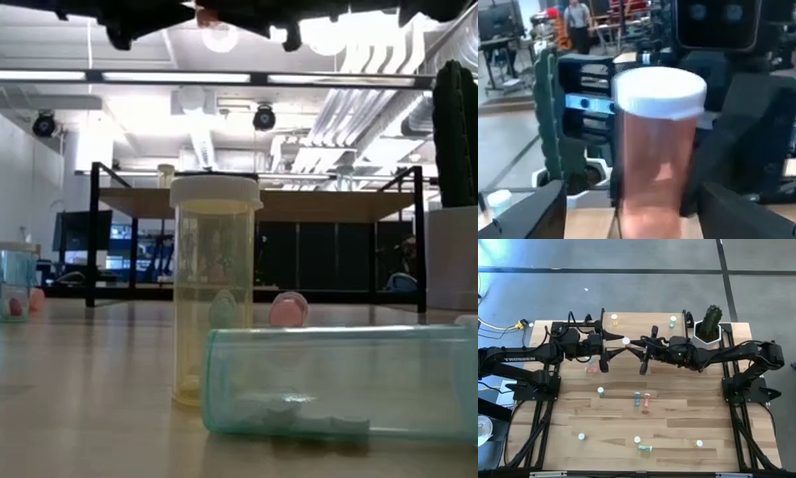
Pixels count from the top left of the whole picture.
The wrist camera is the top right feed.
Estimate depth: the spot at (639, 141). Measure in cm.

10.9

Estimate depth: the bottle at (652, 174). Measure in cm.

11.3

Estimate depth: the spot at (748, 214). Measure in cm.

8.1

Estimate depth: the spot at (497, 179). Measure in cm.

273.2

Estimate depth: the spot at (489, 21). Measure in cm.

532.9

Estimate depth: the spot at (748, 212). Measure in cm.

8.4

